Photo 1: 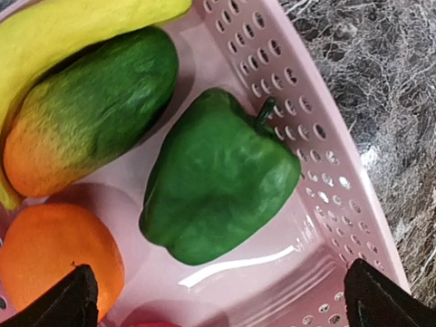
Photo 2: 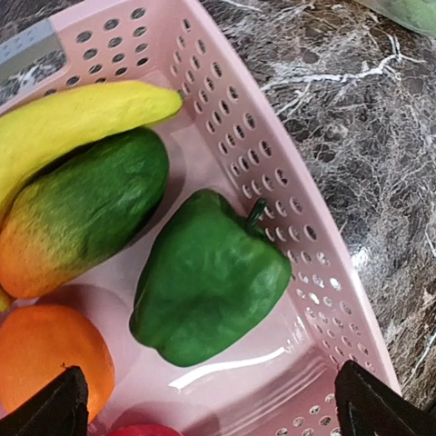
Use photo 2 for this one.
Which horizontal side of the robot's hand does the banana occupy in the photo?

left

